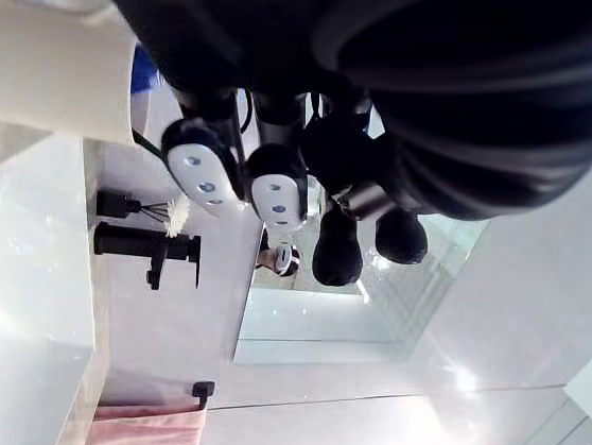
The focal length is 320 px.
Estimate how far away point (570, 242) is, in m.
1.050
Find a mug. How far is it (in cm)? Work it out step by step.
Position in the image: (48, 69)
Edge pixels: (45, 130), (66, 12)
Span in pixels = √((66 − 45)² + (130 − 12)²) = 120 px
Physical span ≈ 7.8 cm
Depth = focal length × physical span ÷ span in pixels = 320 × 7.8 ÷ 120 = 20.8 cm
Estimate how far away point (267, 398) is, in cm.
102.8
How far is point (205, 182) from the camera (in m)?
0.096
